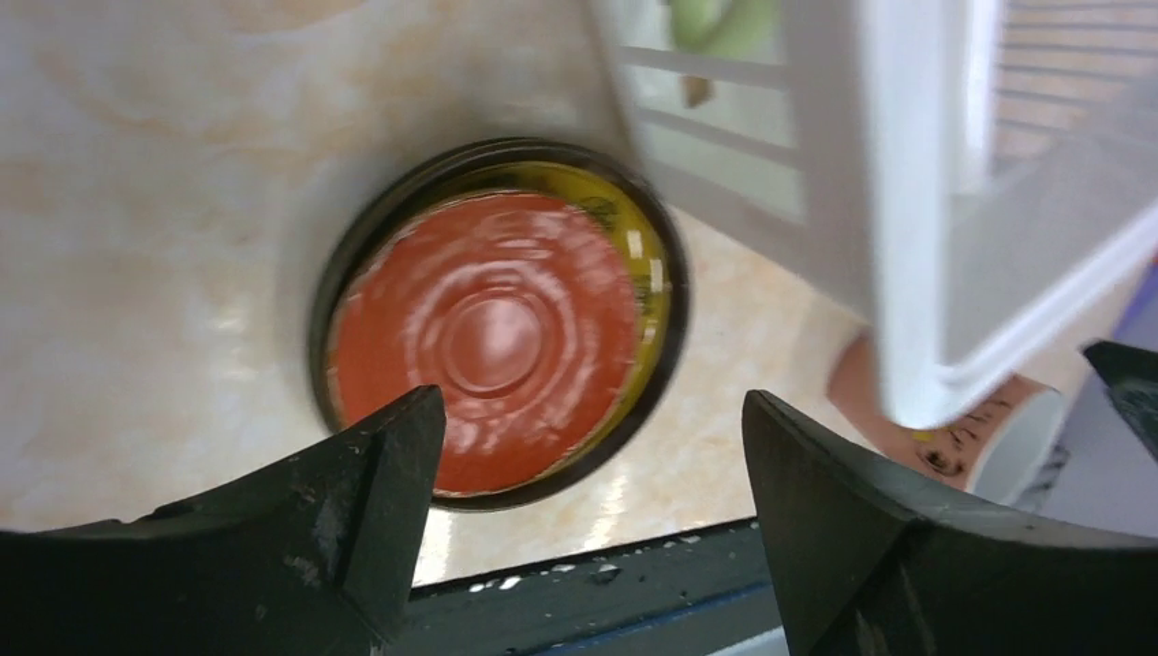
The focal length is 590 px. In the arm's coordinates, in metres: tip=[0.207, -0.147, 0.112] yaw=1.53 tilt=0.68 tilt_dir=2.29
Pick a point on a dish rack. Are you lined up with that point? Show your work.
Dish rack: pixel (910, 142)
Where the gripper would land, going straight down: (479, 307)
Error right in the image ≈ 0.033 m
Error up in the image ≈ 0.066 m
Image right, in the arm's axes = (cos(yaw), sin(yaw)) = (cos(1.53), sin(1.53)) = (0.041, 0.999)
Image up, in the arm's axes = (-sin(yaw), cos(yaw)) = (-0.999, 0.041)
Move = error right · image right + error up · image up = 0.033 · (0.041, 0.999) + 0.066 · (-0.999, 0.041) = (-0.065, 0.036) m
Goal = tip + move = (0.207, -0.147) + (-0.065, 0.036) = (0.142, -0.111) m
Distance to move = √((-0.065)² + 0.036²) = 0.074 m
Lined up (within 0.02 m)? 0.074 ≥ 0.02, so no
